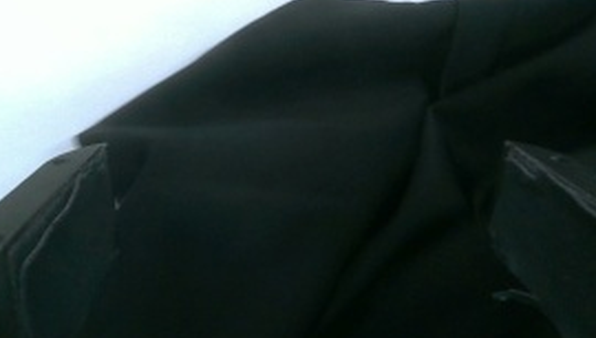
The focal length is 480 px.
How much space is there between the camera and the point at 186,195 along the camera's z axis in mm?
186

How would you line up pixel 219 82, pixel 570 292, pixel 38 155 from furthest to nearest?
pixel 219 82
pixel 38 155
pixel 570 292

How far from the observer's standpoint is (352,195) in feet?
0.645

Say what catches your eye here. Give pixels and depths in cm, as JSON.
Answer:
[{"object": "black cloth", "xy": [360, 149], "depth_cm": 20.9}]

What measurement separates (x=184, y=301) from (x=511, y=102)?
0.176 metres

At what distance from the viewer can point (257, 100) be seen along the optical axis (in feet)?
0.720

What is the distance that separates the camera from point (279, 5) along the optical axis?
0.258 metres

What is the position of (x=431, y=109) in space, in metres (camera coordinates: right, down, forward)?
(0.063, -0.029, 0.234)

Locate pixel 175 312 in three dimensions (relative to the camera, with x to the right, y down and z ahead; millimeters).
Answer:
(-42, 49, 165)

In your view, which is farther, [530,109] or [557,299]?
[530,109]

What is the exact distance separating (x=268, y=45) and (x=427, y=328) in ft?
0.459

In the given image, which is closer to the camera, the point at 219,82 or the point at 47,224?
the point at 47,224

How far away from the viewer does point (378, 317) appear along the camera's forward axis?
0.176 m

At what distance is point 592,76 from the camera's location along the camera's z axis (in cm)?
24.9

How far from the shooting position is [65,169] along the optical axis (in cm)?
8.2

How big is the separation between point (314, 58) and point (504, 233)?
0.507ft

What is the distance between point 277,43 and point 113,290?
0.438 ft

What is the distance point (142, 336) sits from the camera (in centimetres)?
15.9
